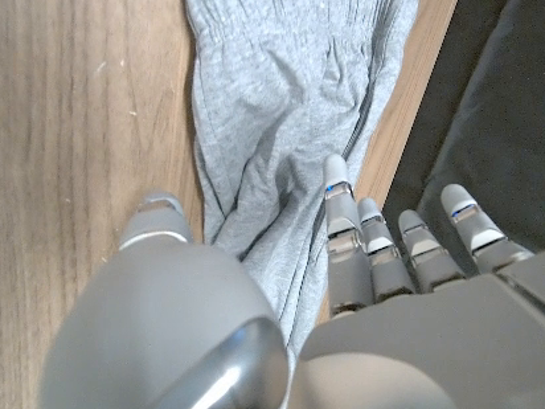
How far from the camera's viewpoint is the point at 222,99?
0.174 metres

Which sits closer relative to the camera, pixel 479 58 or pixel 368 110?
pixel 368 110

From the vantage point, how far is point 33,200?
0.157 meters

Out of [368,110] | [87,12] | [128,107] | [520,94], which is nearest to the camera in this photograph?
[87,12]

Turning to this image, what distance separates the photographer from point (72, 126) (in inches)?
6.15

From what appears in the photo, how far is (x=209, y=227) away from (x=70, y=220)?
0.081m

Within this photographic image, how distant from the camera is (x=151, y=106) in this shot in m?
0.176

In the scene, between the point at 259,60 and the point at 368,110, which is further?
the point at 368,110

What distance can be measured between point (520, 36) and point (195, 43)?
378 mm

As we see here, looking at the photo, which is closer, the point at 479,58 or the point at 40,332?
the point at 40,332

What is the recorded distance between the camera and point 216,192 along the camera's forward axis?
212 mm

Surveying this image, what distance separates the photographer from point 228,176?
208mm

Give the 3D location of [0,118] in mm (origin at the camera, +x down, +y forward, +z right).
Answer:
(-31, 140, -110)

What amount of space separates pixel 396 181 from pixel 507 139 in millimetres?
146

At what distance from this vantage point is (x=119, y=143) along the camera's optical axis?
172 millimetres

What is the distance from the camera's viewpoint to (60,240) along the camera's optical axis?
6.66 inches

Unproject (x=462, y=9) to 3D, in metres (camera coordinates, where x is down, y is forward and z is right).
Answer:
(-0.231, 0.372, 0.248)

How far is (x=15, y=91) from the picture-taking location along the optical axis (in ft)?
0.461

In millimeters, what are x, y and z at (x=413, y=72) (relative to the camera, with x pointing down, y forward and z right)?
(-152, 361, 178)

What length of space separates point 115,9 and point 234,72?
56 millimetres

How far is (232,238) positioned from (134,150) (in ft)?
0.277

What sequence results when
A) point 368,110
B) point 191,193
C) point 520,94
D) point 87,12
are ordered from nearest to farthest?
point 87,12 → point 191,193 → point 368,110 → point 520,94
